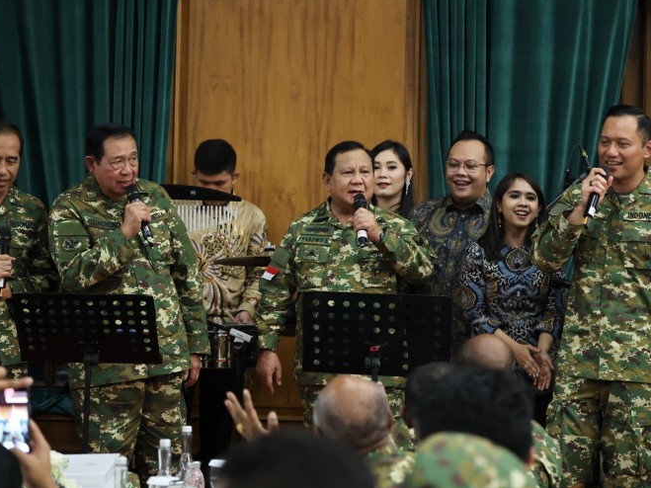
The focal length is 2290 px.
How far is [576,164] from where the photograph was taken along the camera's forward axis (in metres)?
13.0

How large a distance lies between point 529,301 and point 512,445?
6.25 m

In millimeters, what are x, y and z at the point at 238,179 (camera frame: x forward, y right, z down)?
(13146, -500, -372)

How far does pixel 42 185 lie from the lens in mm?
13213

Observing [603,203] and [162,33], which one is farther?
[162,33]

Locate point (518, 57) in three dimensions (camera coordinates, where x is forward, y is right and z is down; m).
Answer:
(13.15, 1.11, -1.07)

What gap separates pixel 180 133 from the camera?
13.2m

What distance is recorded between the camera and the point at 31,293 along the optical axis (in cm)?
946

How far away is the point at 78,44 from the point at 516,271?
3.64 metres

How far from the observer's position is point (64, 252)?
33.7 ft

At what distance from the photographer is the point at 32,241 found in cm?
1083

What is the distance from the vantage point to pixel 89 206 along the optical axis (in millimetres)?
10493

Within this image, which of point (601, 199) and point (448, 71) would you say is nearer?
point (601, 199)

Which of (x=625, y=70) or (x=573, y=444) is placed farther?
(x=625, y=70)

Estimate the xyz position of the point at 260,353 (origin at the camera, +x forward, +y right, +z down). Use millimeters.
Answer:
(10702, -305, 511)

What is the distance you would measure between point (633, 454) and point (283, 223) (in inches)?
152

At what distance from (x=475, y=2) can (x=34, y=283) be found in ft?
11.6

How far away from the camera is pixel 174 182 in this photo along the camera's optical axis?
13236mm

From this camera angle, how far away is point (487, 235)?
10898 millimetres

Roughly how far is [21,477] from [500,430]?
100 centimetres

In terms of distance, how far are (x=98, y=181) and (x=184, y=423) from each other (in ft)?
3.97
